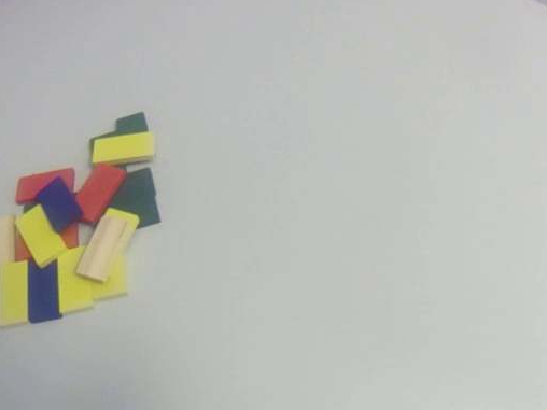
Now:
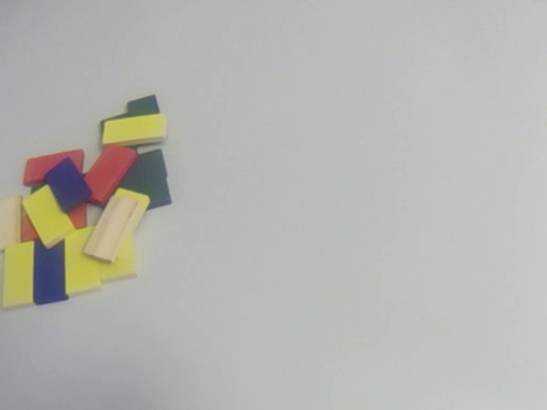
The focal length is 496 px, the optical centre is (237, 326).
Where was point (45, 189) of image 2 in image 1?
[37, 209]
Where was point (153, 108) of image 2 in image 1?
[141, 126]
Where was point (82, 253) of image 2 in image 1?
[74, 273]
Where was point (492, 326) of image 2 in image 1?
[475, 336]
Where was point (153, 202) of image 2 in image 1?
[142, 222]
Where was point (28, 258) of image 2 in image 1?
[22, 277]
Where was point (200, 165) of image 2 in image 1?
[188, 182]
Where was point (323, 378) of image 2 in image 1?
[309, 390]
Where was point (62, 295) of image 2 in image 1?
[56, 313]
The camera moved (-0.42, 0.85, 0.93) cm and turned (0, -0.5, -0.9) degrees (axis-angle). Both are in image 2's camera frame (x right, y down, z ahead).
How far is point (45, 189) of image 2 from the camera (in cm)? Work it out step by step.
Match in image 1: (37, 209)
Lens distortion: too large to triangulate
Depth ~ 28.8 cm
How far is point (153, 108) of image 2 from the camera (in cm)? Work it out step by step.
Match in image 1: (141, 126)
Lens distortion: too large to triangulate
Depth ~ 31.3 cm
